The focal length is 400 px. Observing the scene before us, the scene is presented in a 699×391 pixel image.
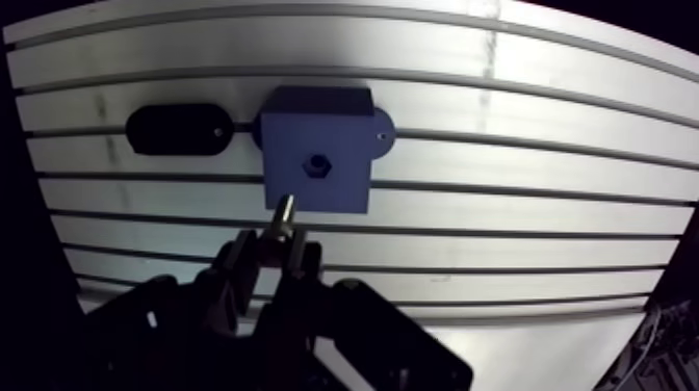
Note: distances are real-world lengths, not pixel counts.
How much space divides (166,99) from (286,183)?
144 mm

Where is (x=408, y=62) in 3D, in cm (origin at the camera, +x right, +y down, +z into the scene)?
(4.9, -11.3, 29.7)

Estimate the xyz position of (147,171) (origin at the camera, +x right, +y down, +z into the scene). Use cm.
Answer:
(-19.2, -3.4, 35.2)

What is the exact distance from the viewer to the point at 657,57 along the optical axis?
27.4cm

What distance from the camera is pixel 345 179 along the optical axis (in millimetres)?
275

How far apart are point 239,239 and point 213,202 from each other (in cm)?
22.8

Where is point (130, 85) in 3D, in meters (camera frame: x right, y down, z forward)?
(-0.191, -0.107, 0.306)

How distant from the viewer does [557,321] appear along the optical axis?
44.3 cm

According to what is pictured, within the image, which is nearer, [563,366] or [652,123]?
[652,123]

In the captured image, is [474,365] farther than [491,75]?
Yes

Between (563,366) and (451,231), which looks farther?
(563,366)

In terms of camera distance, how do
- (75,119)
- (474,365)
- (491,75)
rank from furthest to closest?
(474,365) → (75,119) → (491,75)

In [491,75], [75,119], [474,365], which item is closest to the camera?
[491,75]

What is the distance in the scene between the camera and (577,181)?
347 mm

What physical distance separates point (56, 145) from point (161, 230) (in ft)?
0.50

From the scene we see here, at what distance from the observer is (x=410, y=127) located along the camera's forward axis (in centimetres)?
32.6

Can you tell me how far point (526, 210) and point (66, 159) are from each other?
480 mm

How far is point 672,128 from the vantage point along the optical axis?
30.9cm

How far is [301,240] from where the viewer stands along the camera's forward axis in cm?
16.2

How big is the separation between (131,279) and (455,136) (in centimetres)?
39.6

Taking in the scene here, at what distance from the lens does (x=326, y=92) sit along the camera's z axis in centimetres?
29.6

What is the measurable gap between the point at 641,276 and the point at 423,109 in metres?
0.38

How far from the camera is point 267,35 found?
0.29 m
